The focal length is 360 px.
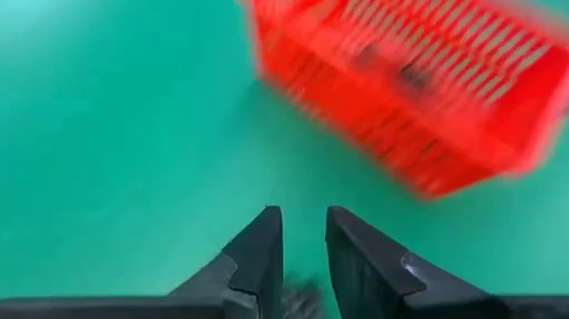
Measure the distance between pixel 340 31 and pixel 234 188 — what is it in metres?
0.142

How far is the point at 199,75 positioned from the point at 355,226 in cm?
15.3

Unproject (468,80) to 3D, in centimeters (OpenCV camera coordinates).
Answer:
(11.8, -5.1, 23.5)

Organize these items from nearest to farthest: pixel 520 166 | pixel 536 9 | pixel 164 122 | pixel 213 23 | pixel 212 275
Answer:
1. pixel 212 275
2. pixel 520 166
3. pixel 164 122
4. pixel 213 23
5. pixel 536 9

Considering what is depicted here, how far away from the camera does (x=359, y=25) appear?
0.254 m

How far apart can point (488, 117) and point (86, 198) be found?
233 millimetres

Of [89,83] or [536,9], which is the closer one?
[89,83]

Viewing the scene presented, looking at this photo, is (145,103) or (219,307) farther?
(145,103)

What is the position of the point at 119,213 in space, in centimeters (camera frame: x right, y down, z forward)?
(-7.4, 2.5, 15.9)

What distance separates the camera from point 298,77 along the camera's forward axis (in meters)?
0.193

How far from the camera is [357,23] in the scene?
0.834 feet

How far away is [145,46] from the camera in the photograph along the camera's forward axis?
213 mm

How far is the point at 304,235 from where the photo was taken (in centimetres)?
17.2

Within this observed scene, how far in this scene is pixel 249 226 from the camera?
9.0cm

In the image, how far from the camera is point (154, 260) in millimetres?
151

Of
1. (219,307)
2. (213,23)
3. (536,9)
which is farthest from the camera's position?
(536,9)

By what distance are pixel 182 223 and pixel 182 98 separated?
0.074m

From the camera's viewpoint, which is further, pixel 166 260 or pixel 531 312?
pixel 166 260

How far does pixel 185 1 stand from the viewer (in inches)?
9.50

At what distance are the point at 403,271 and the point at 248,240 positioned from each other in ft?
0.109

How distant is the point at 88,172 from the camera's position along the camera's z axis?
165 mm

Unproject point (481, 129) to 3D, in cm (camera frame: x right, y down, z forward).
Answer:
(12.0, -1.8, 22.4)

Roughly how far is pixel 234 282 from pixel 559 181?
0.782ft
